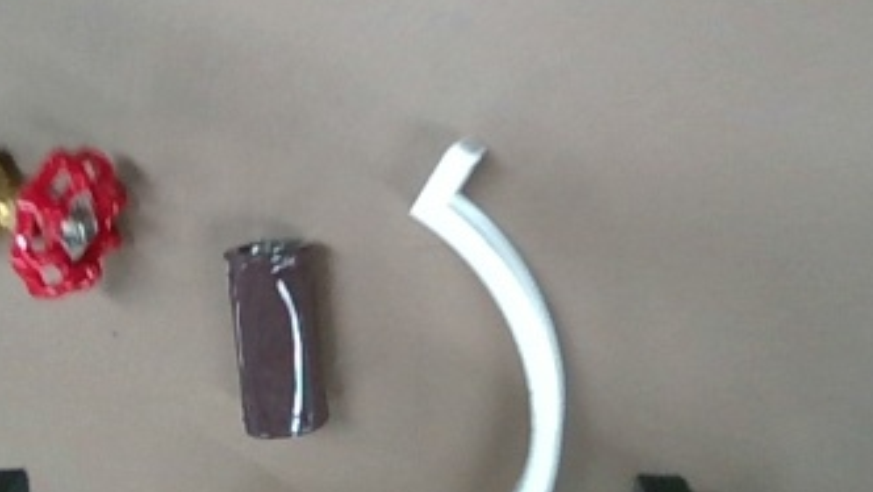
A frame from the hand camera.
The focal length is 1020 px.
Taking image rows numbered from the top, is the row of the dark brown cylindrical capacitor minus the row of the red valve negative or positive?
positive

In a list sorted by increasing x-coordinate, would an object exactly at the image centre come before or after the dark brown cylindrical capacitor?
after

If the dark brown cylindrical capacitor and the red valve were packed in a box in reverse order from how the photo shows them, which side would the red valve be on, right or left?
right

Scanning the photo from its left edge to its right, does the centre come after or before the red valve?
after

If objects were handed over in order from the top of the image to the bottom, which of the dark brown cylindrical capacitor or the red valve would be handed over first?
the red valve

